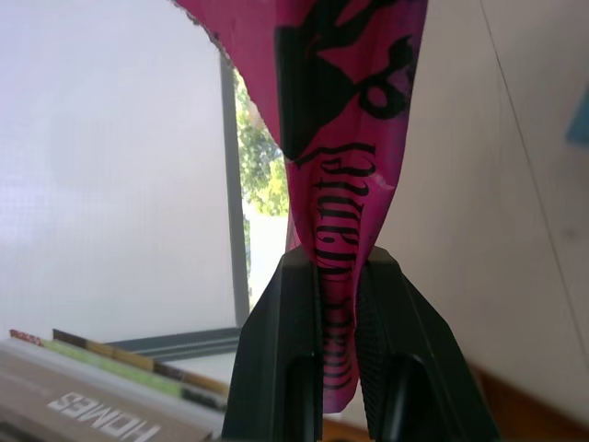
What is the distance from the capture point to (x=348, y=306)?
0.260ft

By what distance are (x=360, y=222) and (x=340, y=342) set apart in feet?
0.105

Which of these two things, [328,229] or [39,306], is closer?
[328,229]

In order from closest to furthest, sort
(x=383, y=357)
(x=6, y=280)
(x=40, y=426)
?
(x=383, y=357), (x=40, y=426), (x=6, y=280)

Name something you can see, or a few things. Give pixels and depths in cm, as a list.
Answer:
- magenta cover [346, 120]: 5.9 cm

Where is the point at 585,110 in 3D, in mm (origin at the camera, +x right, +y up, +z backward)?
(172, 67, -212)

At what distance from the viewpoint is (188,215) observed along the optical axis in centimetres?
75.1

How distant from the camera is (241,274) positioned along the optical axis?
784mm

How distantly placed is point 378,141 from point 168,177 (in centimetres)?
73.8

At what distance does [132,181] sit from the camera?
70.9 centimetres

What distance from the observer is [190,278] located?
739mm

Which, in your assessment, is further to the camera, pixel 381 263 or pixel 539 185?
pixel 539 185

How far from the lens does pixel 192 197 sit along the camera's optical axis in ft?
2.493

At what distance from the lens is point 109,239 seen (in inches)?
26.81

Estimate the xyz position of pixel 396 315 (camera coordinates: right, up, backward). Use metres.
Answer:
(0.018, -0.017, -0.065)

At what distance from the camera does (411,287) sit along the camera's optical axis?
71 mm

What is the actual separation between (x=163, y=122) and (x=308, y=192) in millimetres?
762
